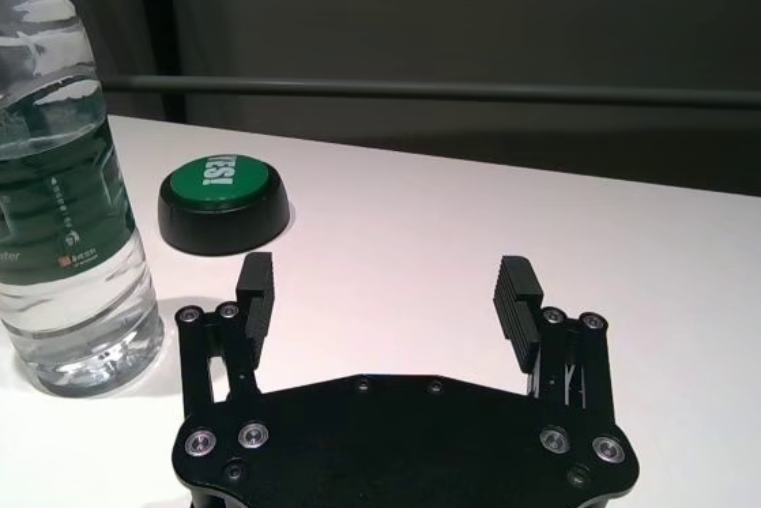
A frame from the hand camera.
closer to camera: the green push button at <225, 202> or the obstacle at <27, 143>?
The obstacle.
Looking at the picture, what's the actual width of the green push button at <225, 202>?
8.2 centimeters.
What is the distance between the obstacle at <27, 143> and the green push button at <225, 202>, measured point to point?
15.5 centimeters.
